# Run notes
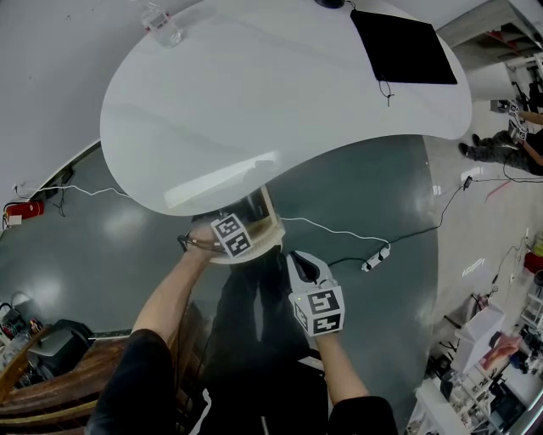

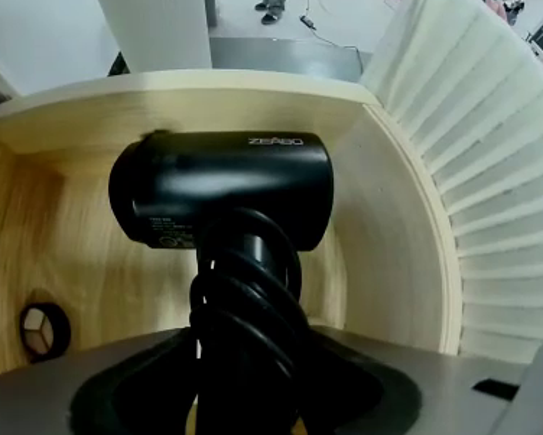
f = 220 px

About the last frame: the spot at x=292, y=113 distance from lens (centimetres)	11.7
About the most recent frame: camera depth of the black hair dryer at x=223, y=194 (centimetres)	9.7
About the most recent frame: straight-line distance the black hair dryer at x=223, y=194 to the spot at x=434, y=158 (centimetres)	10.8
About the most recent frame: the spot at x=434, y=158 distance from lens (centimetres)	10.0
